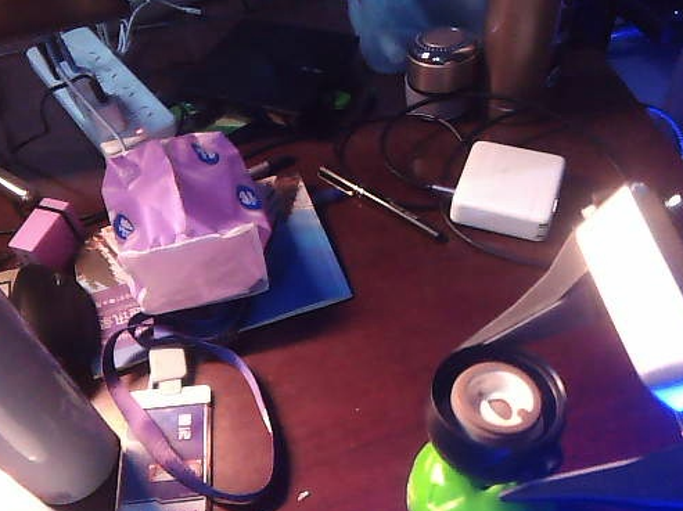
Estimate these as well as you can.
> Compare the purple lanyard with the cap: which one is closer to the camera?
The cap
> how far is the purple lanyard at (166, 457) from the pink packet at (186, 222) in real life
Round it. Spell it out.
Sixteen centimetres
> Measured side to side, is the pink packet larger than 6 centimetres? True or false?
True
